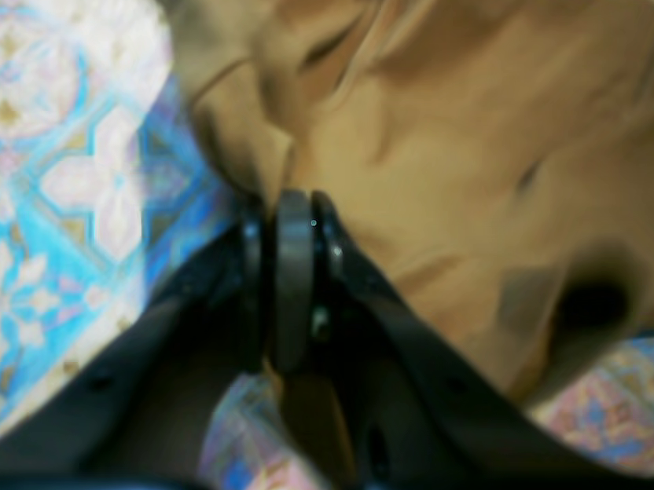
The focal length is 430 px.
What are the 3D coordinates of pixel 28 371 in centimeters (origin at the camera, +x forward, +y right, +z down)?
(21.6, -16.2, 6.9)

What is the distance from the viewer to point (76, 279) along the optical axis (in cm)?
23.2

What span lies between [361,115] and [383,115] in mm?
17

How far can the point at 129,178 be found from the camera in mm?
251

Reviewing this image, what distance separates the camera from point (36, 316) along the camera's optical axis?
223 millimetres

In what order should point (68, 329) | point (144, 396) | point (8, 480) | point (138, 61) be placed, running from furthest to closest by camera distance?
point (138, 61), point (68, 329), point (144, 396), point (8, 480)

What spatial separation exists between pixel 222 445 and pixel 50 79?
0.244 m

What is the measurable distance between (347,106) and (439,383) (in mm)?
243

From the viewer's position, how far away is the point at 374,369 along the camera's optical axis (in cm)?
7.9

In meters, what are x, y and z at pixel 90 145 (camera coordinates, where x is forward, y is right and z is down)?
(0.247, -0.144, -0.061)

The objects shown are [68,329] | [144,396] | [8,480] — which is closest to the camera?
[8,480]

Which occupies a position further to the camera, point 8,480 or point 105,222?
point 105,222

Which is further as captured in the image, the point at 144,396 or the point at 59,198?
the point at 59,198

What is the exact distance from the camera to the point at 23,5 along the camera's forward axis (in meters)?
0.250

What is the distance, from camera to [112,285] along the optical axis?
23.7cm

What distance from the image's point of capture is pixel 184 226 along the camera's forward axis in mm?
255

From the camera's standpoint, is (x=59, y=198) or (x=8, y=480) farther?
(x=59, y=198)

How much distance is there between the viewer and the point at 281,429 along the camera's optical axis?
251 mm

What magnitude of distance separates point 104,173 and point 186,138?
0.179ft

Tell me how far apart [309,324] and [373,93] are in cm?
22.7

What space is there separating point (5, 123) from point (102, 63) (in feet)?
0.226

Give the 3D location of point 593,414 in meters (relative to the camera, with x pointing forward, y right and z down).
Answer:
(0.316, 0.186, 0.119)

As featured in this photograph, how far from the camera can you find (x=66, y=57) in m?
0.252
